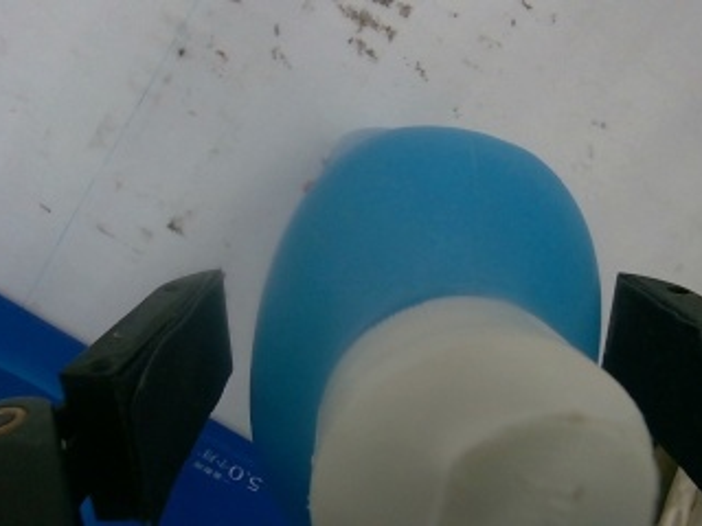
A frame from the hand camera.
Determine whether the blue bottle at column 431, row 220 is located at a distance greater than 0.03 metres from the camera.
yes
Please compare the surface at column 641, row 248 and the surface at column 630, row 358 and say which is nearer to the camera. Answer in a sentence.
Of the surface at column 641, row 248 and the surface at column 630, row 358, nearest the camera position is the surface at column 630, row 358.
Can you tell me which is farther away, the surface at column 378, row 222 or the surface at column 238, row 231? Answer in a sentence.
For the surface at column 378, row 222 versus the surface at column 238, row 231, the deeper object is the surface at column 238, row 231.
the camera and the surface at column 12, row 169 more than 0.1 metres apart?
yes
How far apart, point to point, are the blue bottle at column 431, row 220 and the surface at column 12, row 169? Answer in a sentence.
The straight-line distance between the blue bottle at column 431, row 220 and the surface at column 12, row 169 is 0.217 metres.
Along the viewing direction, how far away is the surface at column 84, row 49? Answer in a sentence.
The surface at column 84, row 49 appears at a camera distance of 0.206 metres.
